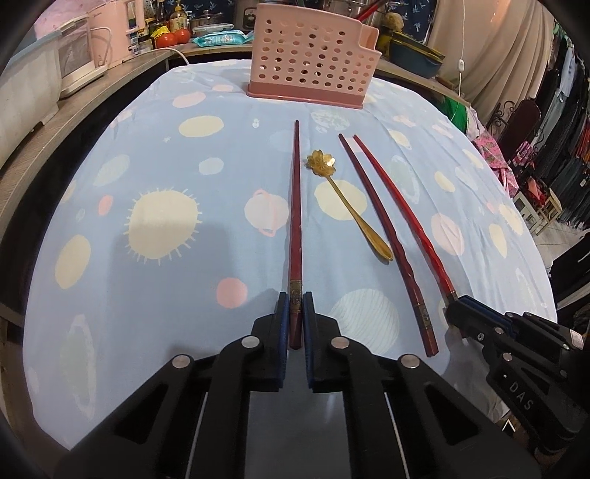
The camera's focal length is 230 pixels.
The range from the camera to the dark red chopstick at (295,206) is 17.3 centimeters.
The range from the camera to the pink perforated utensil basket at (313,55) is 22.9 centimeters.
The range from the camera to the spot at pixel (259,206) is 16.9 centimeters.
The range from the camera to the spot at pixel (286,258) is 14.9 centimeters.
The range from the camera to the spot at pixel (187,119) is 22.5 centimeters.
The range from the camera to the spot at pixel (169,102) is 24.9 centimeters.
